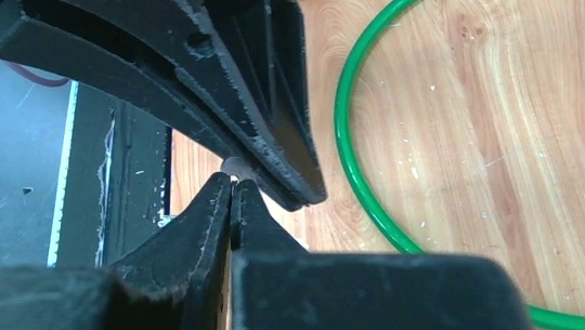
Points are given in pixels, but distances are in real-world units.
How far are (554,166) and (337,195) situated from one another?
148mm

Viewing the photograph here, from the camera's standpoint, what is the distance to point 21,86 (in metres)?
0.532

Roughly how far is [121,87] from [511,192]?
0.281 meters

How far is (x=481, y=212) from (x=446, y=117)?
0.075 m

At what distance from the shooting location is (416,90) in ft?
1.228

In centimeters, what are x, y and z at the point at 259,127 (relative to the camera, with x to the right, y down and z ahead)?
(-1.1, -1.3, 15.3)

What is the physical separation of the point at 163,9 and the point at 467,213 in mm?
277

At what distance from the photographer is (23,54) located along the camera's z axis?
0.120 meters

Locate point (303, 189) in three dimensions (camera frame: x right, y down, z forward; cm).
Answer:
(0.4, 0.9, 17.3)

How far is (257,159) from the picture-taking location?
16.5cm

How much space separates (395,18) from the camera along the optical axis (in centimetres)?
39.9

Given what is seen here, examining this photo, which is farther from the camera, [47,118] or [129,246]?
[47,118]

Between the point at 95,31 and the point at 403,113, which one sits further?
the point at 403,113

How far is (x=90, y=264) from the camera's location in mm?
419

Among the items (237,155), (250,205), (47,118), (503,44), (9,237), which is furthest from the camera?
(47,118)

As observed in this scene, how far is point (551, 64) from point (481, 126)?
2.64 inches

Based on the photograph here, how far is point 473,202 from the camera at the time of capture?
337 mm

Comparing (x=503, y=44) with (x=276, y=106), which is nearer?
(x=276, y=106)

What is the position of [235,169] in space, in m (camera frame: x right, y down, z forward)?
(-0.021, 0.001, 0.166)

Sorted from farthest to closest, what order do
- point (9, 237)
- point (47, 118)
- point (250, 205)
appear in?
point (47, 118) > point (9, 237) > point (250, 205)

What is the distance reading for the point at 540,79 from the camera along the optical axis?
1.139 ft

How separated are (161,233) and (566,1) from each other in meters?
0.375

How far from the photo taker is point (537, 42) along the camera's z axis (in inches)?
13.98
